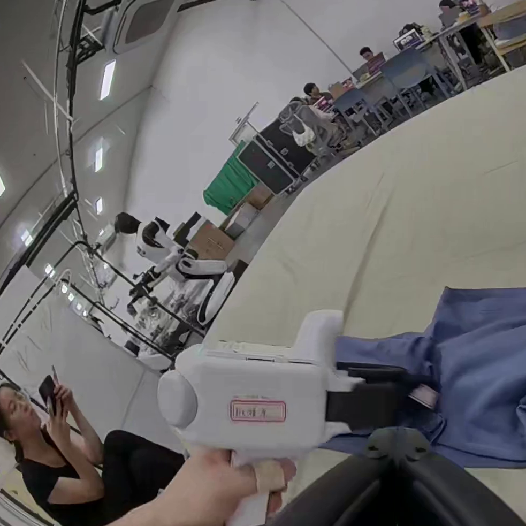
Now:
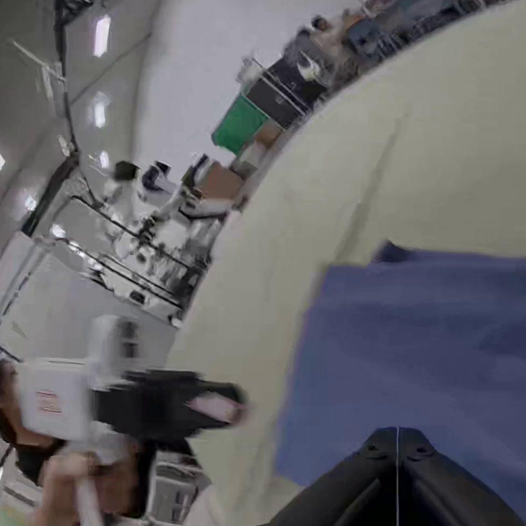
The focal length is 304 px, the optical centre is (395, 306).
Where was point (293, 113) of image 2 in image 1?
[284, 179]
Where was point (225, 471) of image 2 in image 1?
hidden
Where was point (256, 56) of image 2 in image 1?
[249, 118]
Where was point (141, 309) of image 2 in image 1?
[136, 359]
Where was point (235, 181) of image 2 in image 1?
[225, 241]
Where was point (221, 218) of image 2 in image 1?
[216, 279]
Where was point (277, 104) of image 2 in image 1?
[269, 168]
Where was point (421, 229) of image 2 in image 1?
[401, 299]
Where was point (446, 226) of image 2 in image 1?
[416, 297]
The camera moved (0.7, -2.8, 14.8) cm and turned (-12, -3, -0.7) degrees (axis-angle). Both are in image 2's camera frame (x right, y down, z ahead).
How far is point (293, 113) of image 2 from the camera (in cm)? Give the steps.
Same point in image 1: (284, 179)
Lens distortion: too large to triangulate
Depth by eye ≈ 443.0 cm
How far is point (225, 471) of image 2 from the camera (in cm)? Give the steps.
Same point in image 1: hidden, so can't triangulate
Depth by eye ≈ 34.9 cm
